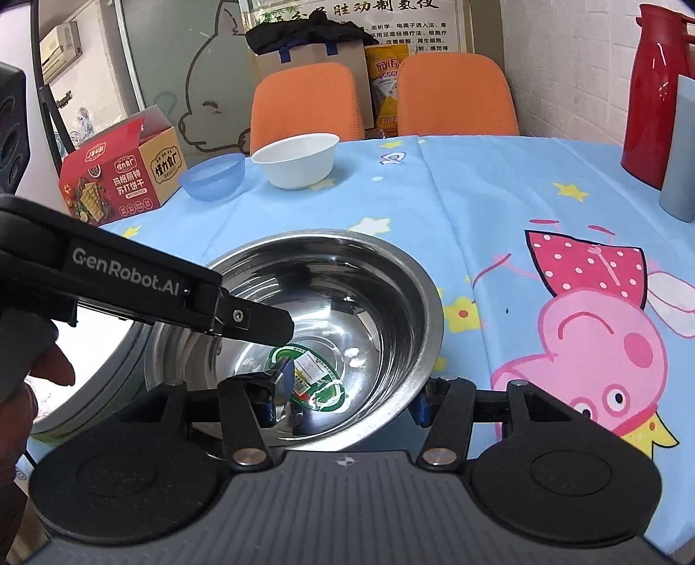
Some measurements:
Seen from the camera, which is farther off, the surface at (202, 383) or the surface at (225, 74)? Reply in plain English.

Comparing how far the surface at (202, 383) and the surface at (225, 74) are from the camera, the farther is the surface at (225, 74).

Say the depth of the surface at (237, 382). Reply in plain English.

The depth of the surface at (237, 382) is 9.1 centimetres.

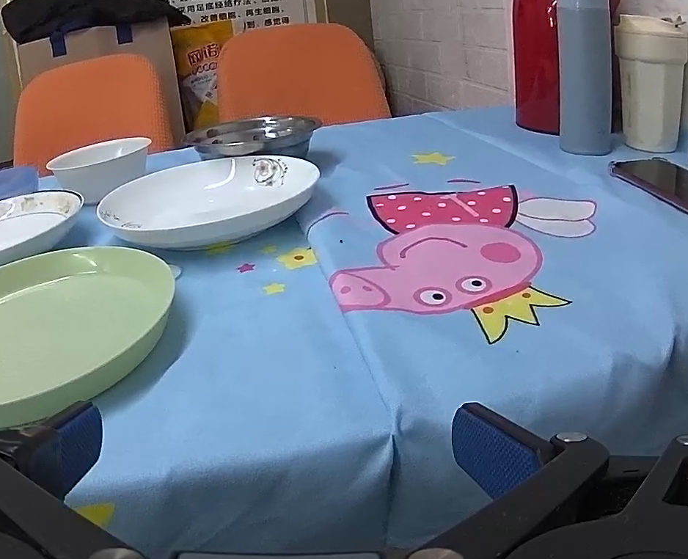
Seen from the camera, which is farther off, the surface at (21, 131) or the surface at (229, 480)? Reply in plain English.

Comparing how far the surface at (21, 131) and the surface at (229, 480) are from the camera, the farther is the surface at (21, 131).

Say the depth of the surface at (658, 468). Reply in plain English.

The depth of the surface at (658, 468) is 7.6 centimetres.

